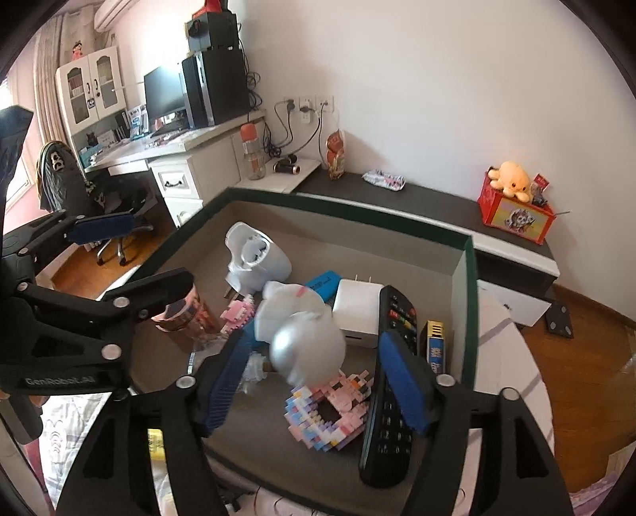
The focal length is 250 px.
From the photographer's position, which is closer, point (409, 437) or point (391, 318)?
point (409, 437)

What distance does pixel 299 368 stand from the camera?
12.4 centimetres

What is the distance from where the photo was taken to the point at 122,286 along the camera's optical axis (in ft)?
0.290

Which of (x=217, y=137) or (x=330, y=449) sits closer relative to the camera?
(x=330, y=449)

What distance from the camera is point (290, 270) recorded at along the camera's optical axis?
0.791 feet

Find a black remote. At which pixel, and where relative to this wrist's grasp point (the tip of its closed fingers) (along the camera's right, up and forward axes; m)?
(392, 381), offset (0.032, -0.010, -0.037)

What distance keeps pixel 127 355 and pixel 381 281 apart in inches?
8.52

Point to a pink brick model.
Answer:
[329, 409]

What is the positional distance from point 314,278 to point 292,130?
1116 millimetres

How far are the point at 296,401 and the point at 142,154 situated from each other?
1214mm

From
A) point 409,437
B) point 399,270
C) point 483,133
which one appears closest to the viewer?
point 409,437

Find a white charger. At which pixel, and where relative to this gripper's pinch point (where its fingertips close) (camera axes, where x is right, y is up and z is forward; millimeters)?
(357, 312), offset (33, 6, 55)

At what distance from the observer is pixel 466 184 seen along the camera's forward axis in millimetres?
929

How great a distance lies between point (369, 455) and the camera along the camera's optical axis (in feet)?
0.346

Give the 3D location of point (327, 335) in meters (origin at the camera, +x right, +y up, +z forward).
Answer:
(0.008, -0.035, 0.131)

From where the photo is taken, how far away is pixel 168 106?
1032 mm

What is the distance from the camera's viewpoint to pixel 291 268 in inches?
9.96

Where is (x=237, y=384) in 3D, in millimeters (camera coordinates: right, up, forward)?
(-31, -46, 90)

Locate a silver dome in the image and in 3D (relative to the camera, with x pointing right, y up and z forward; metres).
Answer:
(303, 337), at (-0.005, -0.035, 0.127)

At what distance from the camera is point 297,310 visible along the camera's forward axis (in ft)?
0.494

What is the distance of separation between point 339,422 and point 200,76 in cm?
116.0
